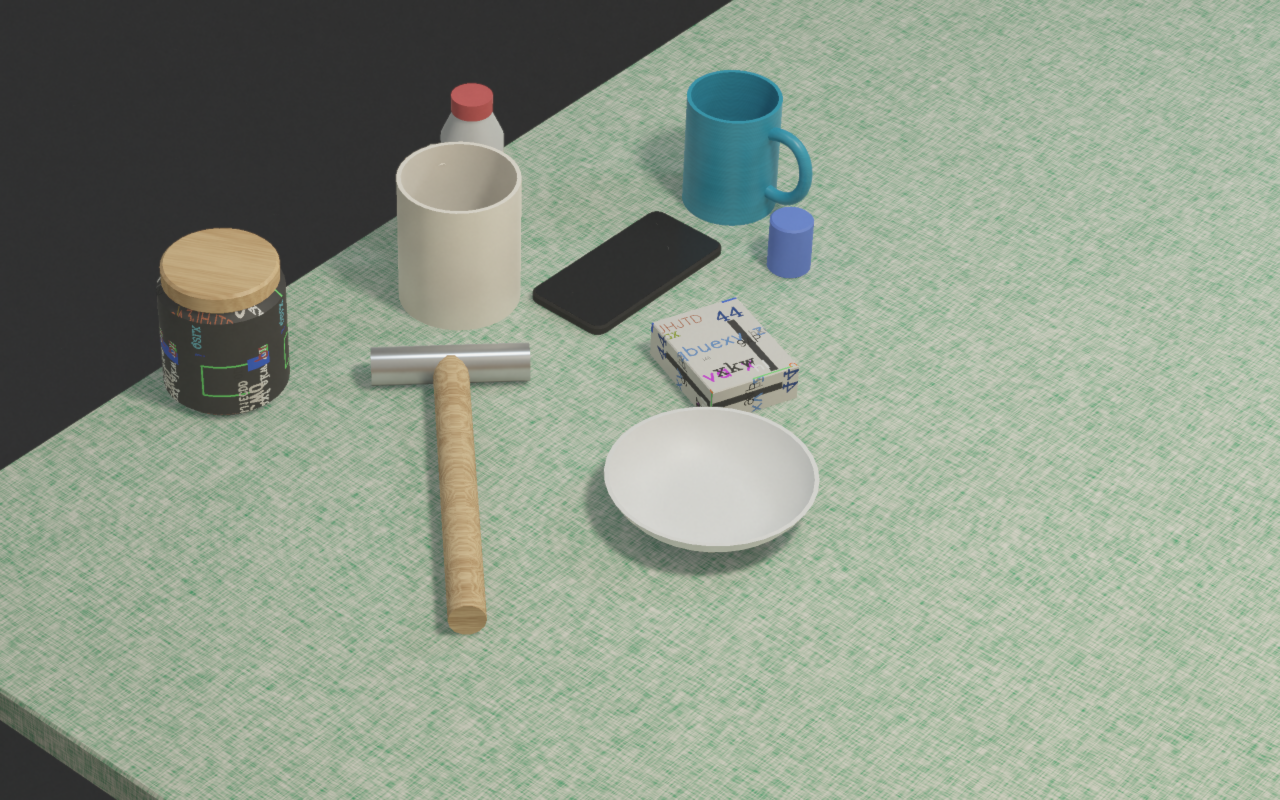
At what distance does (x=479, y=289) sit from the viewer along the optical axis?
90.20 inches

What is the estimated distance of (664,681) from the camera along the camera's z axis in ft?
6.687

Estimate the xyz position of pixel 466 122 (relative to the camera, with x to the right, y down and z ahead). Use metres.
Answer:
(-0.125, -0.200, 2.342)

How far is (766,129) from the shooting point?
2.374m

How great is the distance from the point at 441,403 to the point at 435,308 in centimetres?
11.4

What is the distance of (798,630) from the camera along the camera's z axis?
207.8 cm

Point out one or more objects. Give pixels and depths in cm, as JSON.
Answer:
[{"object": "phone", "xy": [626, 272], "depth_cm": 235.6}, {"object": "jar", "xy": [223, 322], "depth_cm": 217.2}]

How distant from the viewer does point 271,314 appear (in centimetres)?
219.0

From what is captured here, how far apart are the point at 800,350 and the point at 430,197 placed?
0.943 feet

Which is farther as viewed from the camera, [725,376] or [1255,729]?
[725,376]

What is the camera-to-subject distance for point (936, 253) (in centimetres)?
239.9

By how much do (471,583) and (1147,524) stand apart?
458mm

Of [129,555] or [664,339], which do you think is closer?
[129,555]

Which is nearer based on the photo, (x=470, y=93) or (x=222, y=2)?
(x=470, y=93)

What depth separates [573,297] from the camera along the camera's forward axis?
2.331 meters

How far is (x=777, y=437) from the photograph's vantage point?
7.180 feet

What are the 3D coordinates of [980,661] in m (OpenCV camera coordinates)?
(0.216, 0.166, 2.061)

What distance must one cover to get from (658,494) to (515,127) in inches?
64.12
